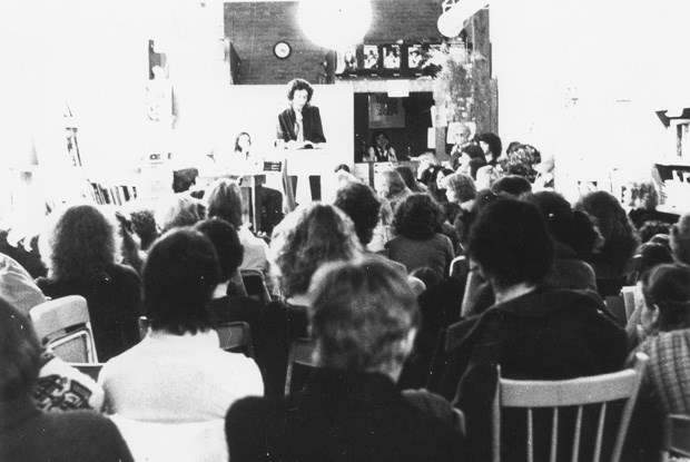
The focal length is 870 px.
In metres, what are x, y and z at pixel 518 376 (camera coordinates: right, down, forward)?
(0.43, 0.37, 2.19)

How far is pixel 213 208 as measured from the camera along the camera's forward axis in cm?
456

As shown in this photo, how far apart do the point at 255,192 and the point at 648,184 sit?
3.69 m

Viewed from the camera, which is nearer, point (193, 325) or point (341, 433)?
point (341, 433)

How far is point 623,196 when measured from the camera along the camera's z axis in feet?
23.1

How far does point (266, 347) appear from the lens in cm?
296

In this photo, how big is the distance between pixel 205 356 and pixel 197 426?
0.20 metres

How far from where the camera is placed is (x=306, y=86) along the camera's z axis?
8.17 meters

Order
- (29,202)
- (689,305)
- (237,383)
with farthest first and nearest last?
(29,202), (689,305), (237,383)

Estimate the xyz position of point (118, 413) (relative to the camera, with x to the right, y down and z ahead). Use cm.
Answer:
(-53, 43, 204)

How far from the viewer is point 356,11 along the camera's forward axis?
8.14m

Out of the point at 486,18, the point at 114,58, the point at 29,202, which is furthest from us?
the point at 486,18

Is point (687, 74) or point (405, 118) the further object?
point (405, 118)

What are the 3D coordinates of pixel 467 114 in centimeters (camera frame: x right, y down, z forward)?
(172, -164, 1220)

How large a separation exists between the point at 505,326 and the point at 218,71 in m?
11.7

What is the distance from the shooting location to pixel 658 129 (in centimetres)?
681

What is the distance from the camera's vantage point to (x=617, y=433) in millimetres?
2123

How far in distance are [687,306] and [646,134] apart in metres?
4.79

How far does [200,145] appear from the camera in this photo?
1349 cm

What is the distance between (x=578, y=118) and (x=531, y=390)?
678cm

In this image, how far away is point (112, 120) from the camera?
8219 millimetres

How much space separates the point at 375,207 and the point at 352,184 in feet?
0.54

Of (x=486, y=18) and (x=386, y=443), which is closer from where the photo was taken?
(x=386, y=443)
